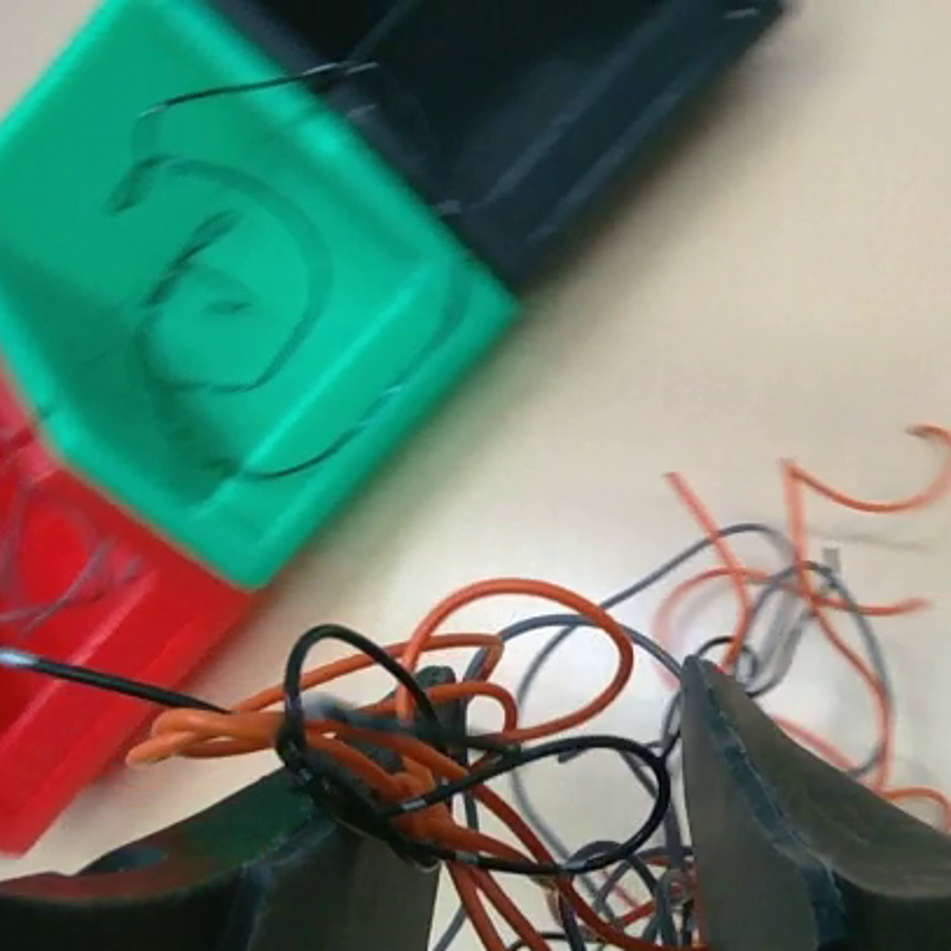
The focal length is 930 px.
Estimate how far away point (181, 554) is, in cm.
27.1
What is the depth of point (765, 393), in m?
0.27
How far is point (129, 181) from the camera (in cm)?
33.5
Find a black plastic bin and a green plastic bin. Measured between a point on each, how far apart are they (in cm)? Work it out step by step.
Black plastic bin: at (566, 117), depth ≈ 26.0 cm
Green plastic bin: at (225, 304), depth ≈ 35.0 cm
Difference across the image ≈ 13.6 cm
Depth difference = 35.0 - 26.0 = 9.0 cm
Total distance = sqrt(difference across the image^2 + depth difference^2) = sqrt(13.6^2 + 9.0^2) = 16.3 cm
